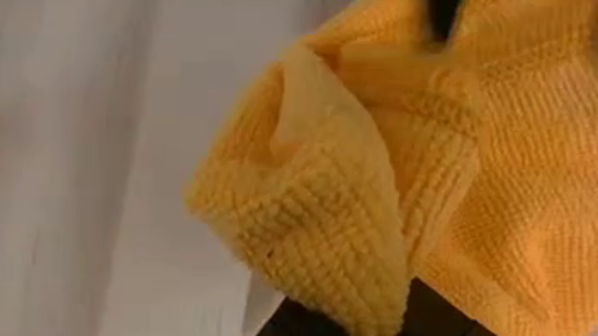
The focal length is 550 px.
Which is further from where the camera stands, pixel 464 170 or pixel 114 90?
pixel 114 90

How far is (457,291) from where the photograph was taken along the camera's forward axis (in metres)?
0.13

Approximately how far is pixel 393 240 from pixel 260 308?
0.324 feet

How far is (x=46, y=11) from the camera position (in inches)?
6.42

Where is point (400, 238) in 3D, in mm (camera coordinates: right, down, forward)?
(15, 11, 83)

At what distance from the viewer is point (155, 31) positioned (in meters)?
0.16

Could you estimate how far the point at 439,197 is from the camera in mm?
88

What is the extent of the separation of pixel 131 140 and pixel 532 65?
11.3 centimetres

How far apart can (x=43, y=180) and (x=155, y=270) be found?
0.141 ft

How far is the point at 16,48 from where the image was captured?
0.537 ft

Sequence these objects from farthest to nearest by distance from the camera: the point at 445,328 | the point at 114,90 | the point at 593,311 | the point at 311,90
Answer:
the point at 114,90 → the point at 593,311 → the point at 311,90 → the point at 445,328

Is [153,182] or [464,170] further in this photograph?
[153,182]

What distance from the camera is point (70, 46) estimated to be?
0.16 m

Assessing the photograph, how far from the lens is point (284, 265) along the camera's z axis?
81 millimetres

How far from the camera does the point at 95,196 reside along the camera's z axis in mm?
167

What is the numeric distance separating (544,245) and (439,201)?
0.06 metres

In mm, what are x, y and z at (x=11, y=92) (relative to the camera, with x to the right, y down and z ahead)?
(-85, -22, 165)

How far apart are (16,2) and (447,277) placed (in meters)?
0.14

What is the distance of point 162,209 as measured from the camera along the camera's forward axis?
16.8 cm

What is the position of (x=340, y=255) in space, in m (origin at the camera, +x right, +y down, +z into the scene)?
(0.006, 0.013, 0.079)

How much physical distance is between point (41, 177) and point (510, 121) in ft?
0.44

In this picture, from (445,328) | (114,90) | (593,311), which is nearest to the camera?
(445,328)
